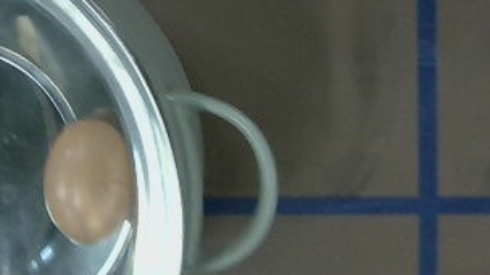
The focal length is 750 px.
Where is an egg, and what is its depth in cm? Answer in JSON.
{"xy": [89, 169], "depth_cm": 33.8}
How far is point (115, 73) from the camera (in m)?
0.29
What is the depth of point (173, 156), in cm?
27.9
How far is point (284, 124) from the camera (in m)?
0.40
